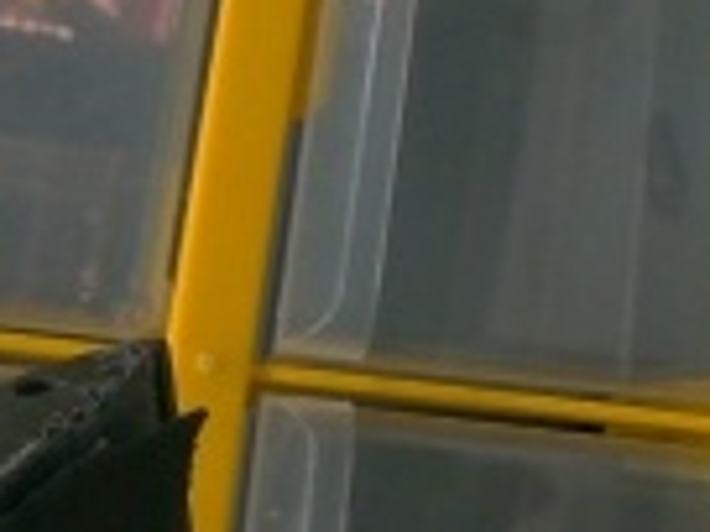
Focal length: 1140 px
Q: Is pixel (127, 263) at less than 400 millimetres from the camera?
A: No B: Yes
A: B
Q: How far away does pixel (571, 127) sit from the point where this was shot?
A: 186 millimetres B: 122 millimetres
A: A
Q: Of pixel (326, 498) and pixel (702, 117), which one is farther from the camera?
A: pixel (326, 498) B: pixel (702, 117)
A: B
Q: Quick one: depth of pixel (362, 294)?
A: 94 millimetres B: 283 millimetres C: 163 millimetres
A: C
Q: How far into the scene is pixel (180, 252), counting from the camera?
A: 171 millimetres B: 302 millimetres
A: A
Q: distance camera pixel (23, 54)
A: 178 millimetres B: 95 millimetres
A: A
